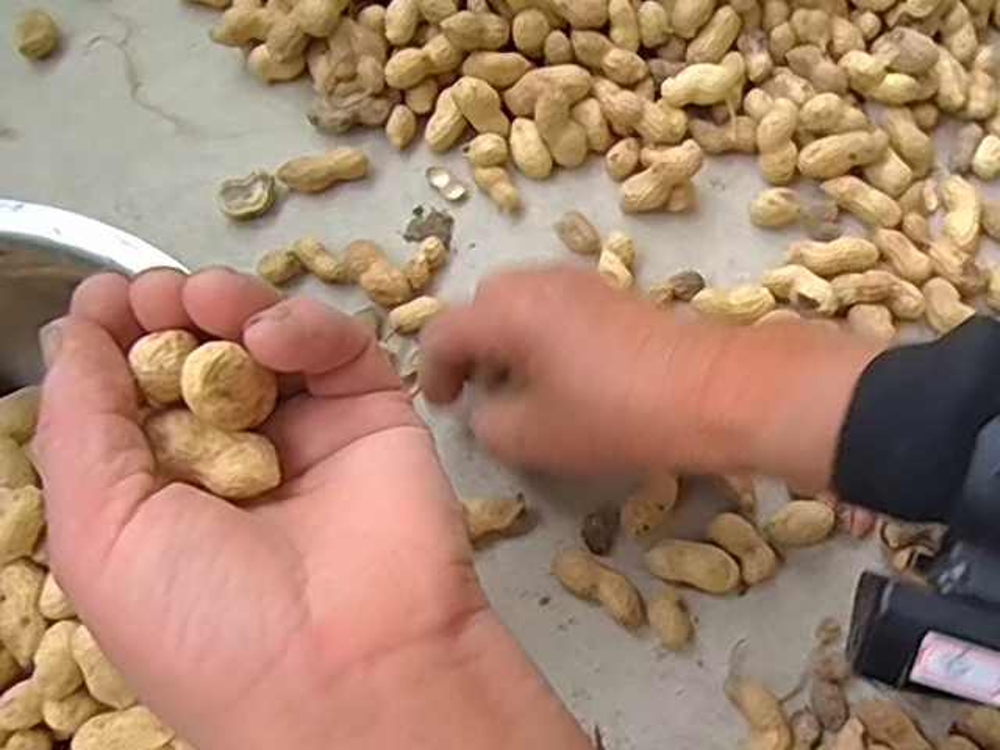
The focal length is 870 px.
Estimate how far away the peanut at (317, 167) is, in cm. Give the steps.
Edges: (279, 180), (369, 159)
Physical size ≈ 4.1 cm
Size in the image = √((369 − 279)² + (180 − 159)²) = 92 px
Distance = focal length × physical size ÷ size in the image = 870 × 4.1 ÷ 92 = 38.8 cm
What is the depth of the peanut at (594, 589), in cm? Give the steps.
Edges: (555, 556), (646, 620)
Physical size ≈ 4.2 cm
Size in the image = √((646 − 555)² + (620 − 556)²) = 111 px
Distance = focal length × physical size ÷ size in the image = 870 × 4.2 ÷ 111 = 32.9 cm
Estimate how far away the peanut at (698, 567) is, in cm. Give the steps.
Edges: (645, 552), (741, 579)
Physical size ≈ 3.7 cm
Size in the image = √((741 − 645)² + (579 − 552)²) = 100 px
Distance = focal length × physical size ÷ size in the image = 870 × 3.7 ÷ 100 = 32.2 cm
